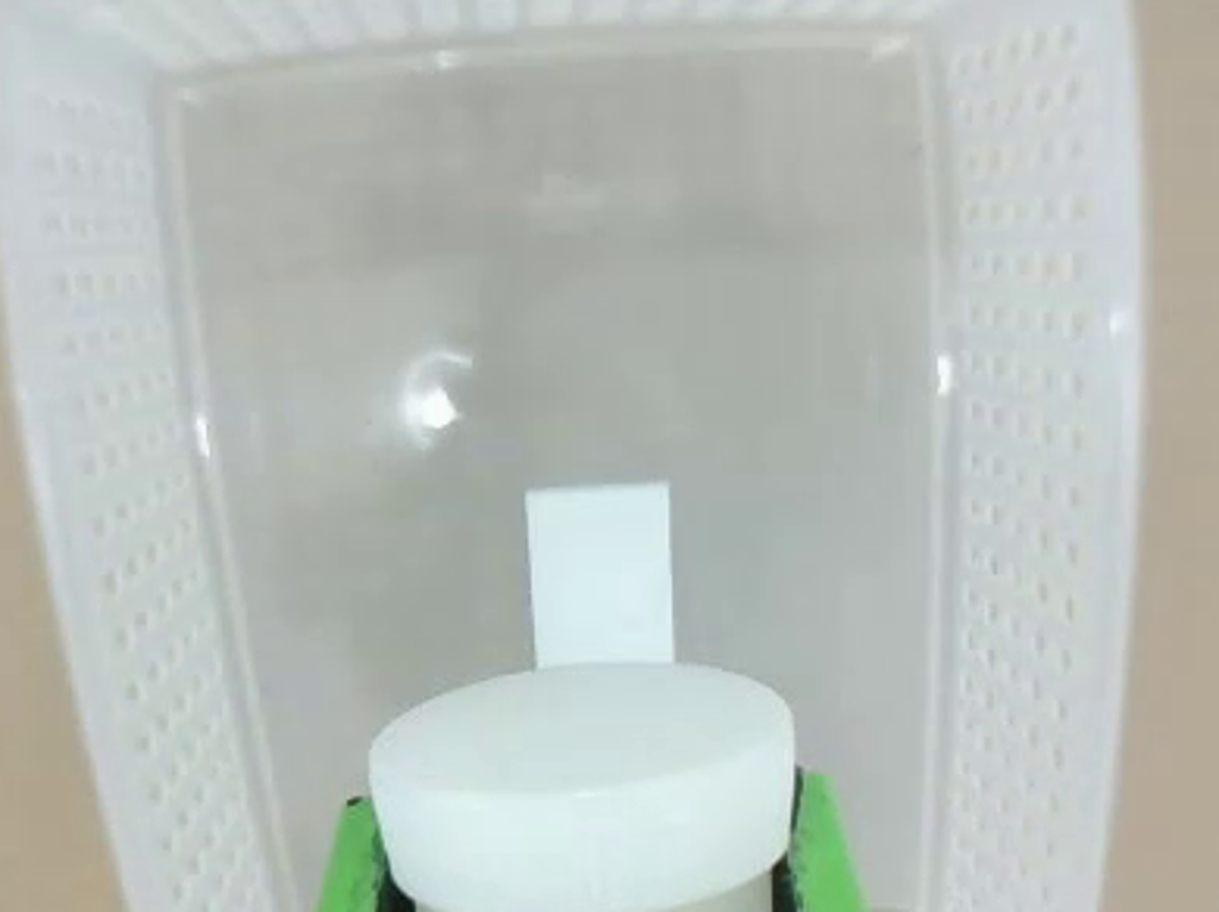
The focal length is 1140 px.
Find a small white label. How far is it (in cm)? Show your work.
Position in the image: (595, 576)
Edge pixels: (529, 578), (669, 571)
Apparent size = √((669 - 529)² + (578 - 571)²) = 140 px
Real size ≈ 3.5 cm
Depth = focal length × real size / apparent size = 1140 × 3.5 / 140 = 28.5 cm
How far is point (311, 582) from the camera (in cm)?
28.1
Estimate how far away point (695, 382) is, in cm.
27.4
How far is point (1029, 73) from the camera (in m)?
0.210
